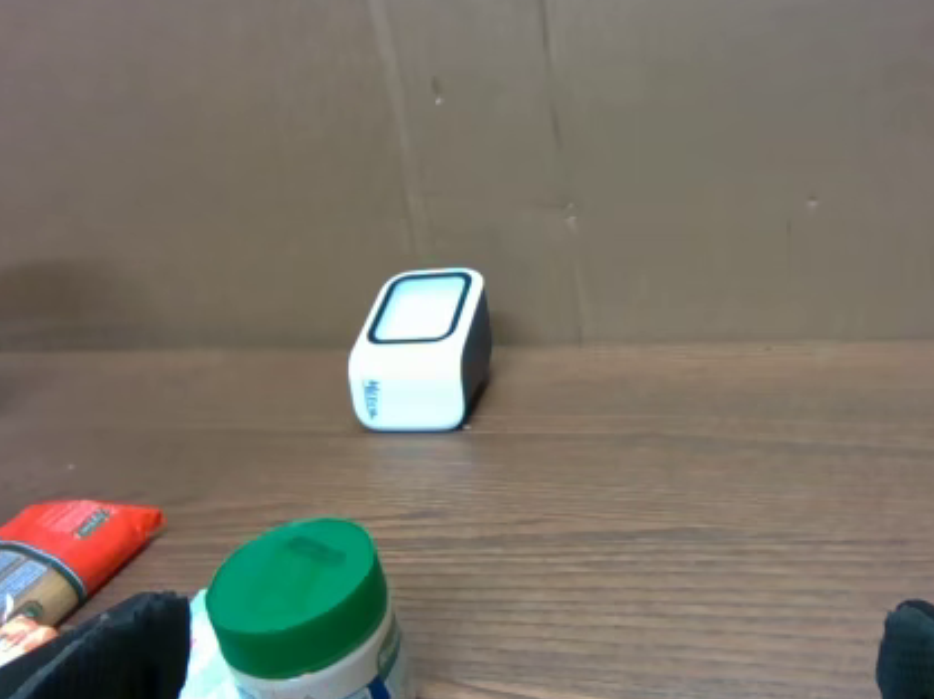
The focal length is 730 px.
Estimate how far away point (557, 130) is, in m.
0.581
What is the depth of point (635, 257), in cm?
60.8
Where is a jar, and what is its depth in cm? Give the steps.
Pixel: (298, 597)
Edges: (235, 677), (393, 621)
Size in pixels = sqrt((393 - 235)**2 + (677 - 621)**2) = 168 px
Actual size ~ 5.9 cm
Depth = focal length * actual size / size in pixels = 730 * 5.9 / 168 = 25.6 cm
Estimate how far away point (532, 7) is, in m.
0.546
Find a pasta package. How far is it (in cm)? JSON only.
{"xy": [39, 563], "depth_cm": 39.6}
